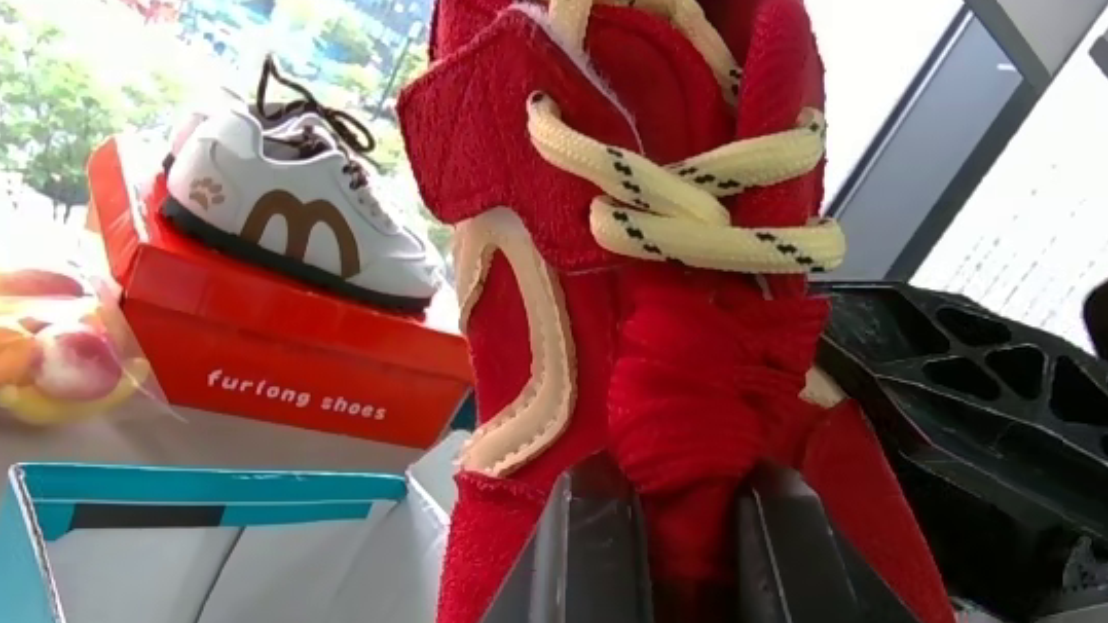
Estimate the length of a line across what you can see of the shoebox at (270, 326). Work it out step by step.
Physical size ≈ 21.2 cm
Endpoints: (106, 246), (453, 415)
Apparent size = √((453 - 106)² + (415 - 246)²) = 386 px
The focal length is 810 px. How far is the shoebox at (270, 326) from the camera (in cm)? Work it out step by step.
Distance = focal length × physical size / apparent size = 810 × 21.2 / 386 = 44.5 cm
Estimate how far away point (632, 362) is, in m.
0.091
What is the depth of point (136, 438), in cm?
38.8
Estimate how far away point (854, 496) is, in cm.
9.9
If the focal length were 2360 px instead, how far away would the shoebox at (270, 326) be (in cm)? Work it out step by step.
Distance = focal length × physical size / apparent size = 2360 × 21.2 / 386 = 129.6 cm
